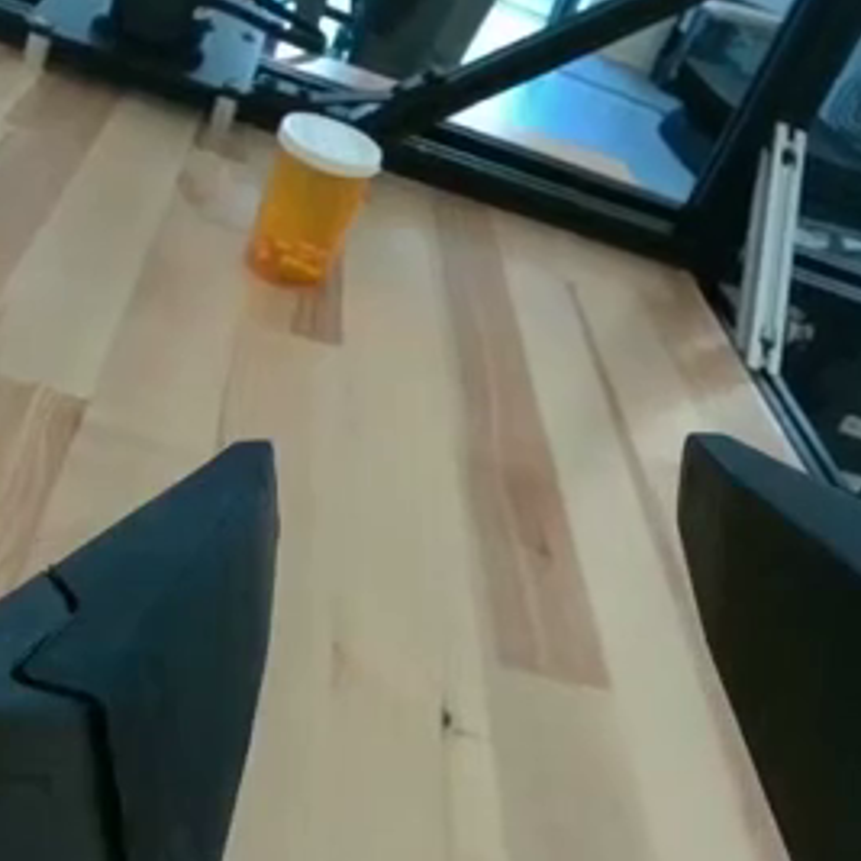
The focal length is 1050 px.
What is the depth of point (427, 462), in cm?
38.5
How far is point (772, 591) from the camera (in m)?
0.085
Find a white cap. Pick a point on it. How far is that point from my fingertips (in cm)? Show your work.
Where the fingertips would meet: pixel (478, 486), depth: about 11.0 cm
White cap: pixel (317, 137), depth: about 44.7 cm
Forward = object depth - fingertip depth = 44.7 - 11.0 = 33.7 cm
Right of the fingertips: about -3.7 cm
Down from the fingertips: about -9.0 cm
Distance = sqrt(forward^2 + right^2 + down^2) = sqrt(33.7^2 + (-3.7)^2 + (-9.0)^2) = 35.1 cm
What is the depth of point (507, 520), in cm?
37.3
